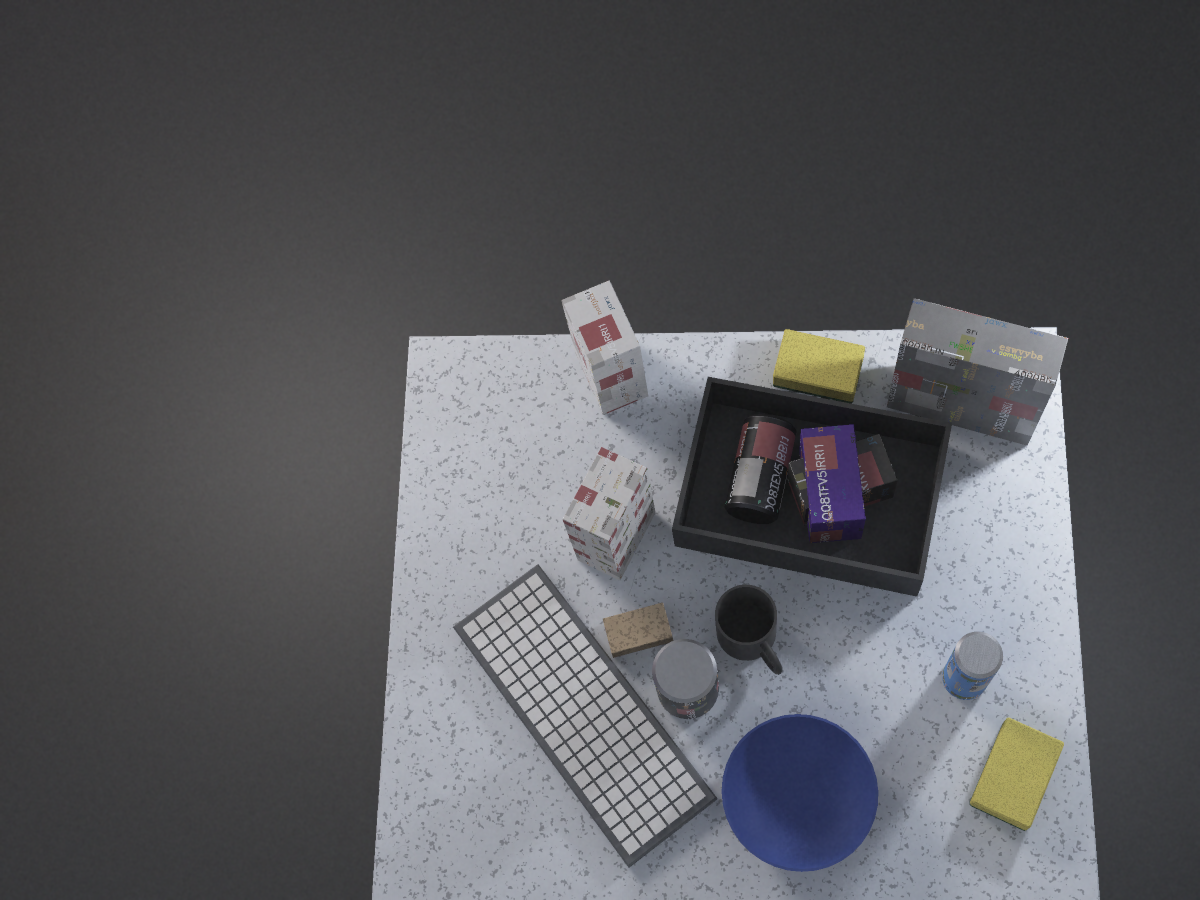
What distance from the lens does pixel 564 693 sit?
1.950m

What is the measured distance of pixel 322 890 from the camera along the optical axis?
8.967 ft

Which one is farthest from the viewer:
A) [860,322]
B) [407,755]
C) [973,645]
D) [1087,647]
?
[860,322]

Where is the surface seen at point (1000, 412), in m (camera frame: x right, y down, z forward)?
(0.479, -0.045, 1.950)

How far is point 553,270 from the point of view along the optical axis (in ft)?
10.103

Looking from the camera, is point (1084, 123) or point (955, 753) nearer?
point (955, 753)

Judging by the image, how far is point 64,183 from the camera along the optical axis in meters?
3.238

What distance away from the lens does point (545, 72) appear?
3.226 metres

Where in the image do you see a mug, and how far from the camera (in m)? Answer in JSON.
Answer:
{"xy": [748, 625], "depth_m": 1.971}

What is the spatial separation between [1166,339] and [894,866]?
142.7 cm

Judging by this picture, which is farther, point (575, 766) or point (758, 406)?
point (758, 406)

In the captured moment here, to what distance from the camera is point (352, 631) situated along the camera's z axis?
9.444ft

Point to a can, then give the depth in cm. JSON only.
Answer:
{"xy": [686, 678], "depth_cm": 184.9}

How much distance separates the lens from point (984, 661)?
180.2cm

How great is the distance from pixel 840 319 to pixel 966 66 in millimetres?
586

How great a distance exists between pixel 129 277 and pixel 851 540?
1.738m

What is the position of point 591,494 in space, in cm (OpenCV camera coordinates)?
(-1.0, 5.1, 186.4)

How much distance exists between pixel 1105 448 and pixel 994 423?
97.2cm

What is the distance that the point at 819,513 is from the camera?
1924 mm
